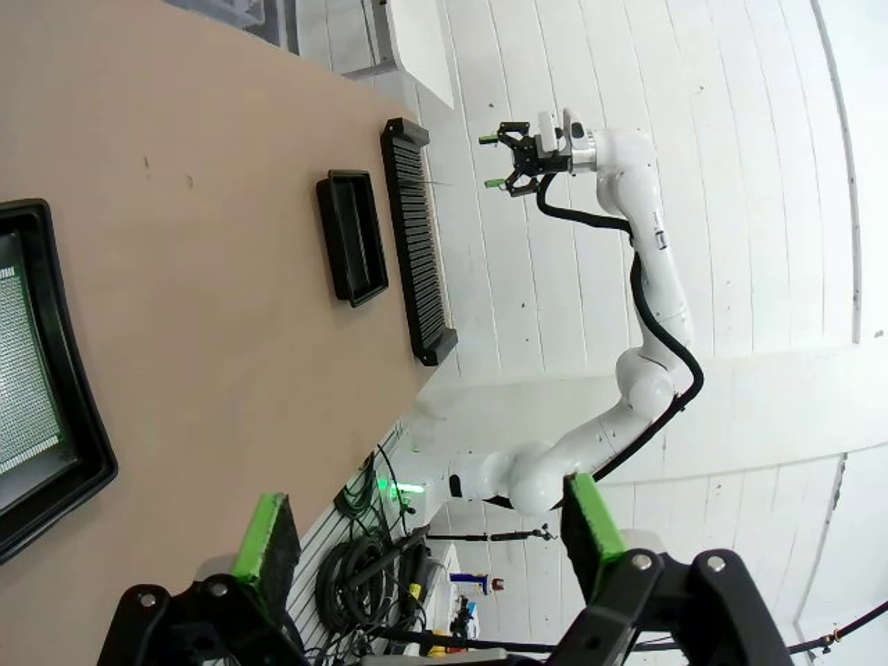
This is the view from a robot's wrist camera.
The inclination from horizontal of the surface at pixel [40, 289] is 80°.
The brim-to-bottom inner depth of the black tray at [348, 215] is 26 mm.
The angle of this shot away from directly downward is 74°.
